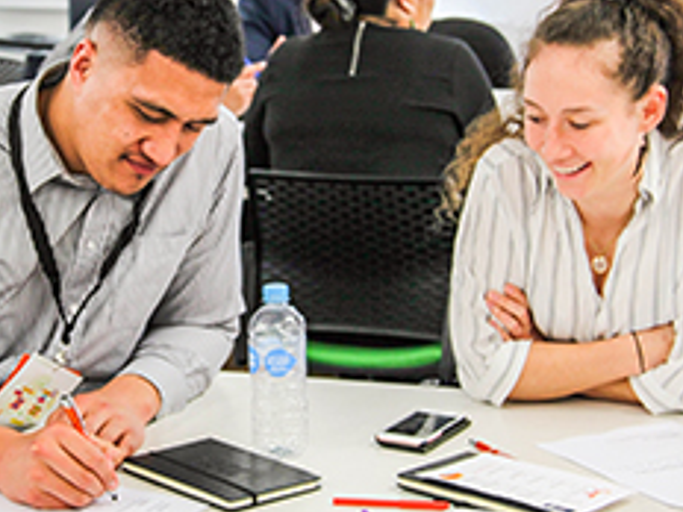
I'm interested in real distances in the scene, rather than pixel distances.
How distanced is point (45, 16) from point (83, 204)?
192 inches

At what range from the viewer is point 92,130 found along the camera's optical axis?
2140mm

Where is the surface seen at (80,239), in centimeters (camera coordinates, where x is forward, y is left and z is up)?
(224, 39, 2)

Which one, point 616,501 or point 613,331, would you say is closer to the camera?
point 616,501

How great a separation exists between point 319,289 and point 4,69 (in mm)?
2913

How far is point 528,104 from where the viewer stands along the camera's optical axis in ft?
7.78

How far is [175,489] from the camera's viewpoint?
6.44ft

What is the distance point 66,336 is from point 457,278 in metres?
0.64

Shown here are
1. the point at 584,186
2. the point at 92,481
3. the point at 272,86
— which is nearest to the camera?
the point at 92,481

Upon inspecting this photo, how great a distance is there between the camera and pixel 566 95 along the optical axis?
7.62 ft

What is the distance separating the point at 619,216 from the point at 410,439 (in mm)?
554

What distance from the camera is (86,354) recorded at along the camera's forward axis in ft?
7.51

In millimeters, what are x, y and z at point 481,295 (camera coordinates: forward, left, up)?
(2419, -218, -62)

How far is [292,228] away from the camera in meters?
3.19

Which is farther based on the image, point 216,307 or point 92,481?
point 216,307

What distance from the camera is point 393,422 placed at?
223cm

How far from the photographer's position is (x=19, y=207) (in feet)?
7.13

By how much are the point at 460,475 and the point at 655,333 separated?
1.66 ft

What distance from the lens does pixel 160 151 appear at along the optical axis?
2.12 m

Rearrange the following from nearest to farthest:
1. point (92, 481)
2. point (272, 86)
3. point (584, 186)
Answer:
point (92, 481) → point (584, 186) → point (272, 86)

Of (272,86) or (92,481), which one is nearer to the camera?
(92,481)

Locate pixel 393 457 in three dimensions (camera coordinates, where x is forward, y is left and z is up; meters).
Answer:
(2.10, -0.07, -0.28)

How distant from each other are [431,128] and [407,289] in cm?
50
